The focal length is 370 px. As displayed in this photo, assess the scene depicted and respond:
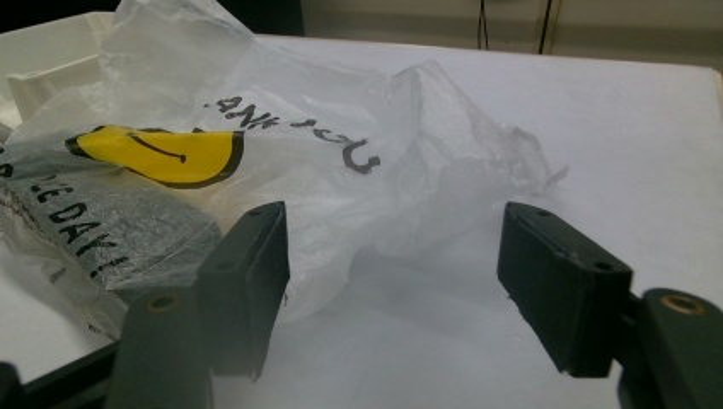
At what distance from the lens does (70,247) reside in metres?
0.148

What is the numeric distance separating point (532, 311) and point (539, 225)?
0.062ft

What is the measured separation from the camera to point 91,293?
0.141 metres

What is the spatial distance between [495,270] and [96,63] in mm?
376

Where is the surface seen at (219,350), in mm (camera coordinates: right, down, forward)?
(-26, 27, 68)

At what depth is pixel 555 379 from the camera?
0.501ft

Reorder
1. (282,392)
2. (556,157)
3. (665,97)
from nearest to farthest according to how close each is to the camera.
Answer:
(282,392), (556,157), (665,97)

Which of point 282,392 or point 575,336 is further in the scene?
point 282,392

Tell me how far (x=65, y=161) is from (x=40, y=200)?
30 millimetres

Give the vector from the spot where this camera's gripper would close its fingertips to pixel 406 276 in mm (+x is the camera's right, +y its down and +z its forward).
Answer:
(16, 33, 90)

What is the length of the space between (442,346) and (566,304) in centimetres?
11.0

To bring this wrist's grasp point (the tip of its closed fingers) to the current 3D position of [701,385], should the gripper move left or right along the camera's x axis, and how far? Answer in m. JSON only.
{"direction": "right", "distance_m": 0.033}

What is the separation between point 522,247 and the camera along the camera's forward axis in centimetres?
8.6

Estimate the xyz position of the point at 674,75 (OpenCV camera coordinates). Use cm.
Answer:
(29.1, -11.9, 34.2)

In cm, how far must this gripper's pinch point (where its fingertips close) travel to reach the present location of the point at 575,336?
5.7

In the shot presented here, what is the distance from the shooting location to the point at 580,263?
0.222ft

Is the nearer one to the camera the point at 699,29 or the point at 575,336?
the point at 575,336

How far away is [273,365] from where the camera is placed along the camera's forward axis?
173 mm

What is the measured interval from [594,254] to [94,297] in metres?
0.163

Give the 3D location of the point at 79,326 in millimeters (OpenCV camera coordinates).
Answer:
(-149, 65, 194)

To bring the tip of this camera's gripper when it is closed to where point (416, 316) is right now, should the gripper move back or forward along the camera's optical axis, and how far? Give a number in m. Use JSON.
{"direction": "forward", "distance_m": 0.071}

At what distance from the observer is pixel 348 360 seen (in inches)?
6.72

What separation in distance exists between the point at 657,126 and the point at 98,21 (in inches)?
27.35

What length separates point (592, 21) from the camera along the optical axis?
1269 mm

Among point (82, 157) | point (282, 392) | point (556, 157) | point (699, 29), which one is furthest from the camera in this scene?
point (699, 29)

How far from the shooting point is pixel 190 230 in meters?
0.154

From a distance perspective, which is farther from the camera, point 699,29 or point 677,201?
point 699,29
